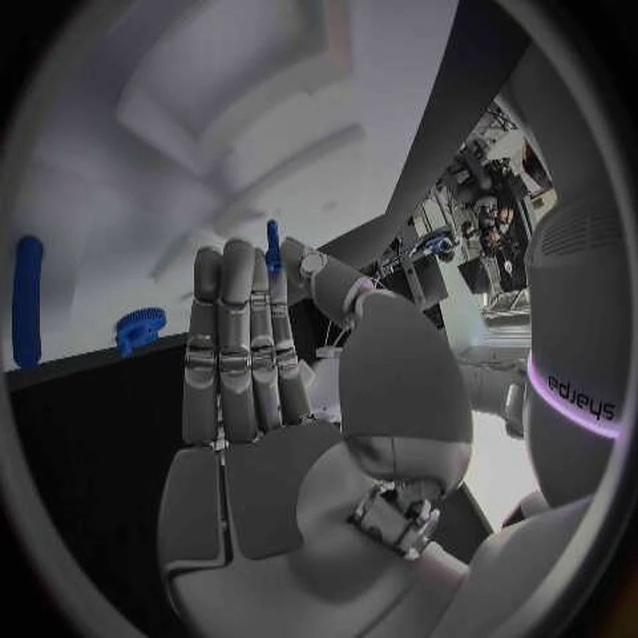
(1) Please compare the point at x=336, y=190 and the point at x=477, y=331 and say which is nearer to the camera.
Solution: The point at x=336, y=190
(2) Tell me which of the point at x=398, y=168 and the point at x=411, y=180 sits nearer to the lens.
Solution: The point at x=398, y=168
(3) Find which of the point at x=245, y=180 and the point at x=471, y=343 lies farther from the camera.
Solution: The point at x=471, y=343
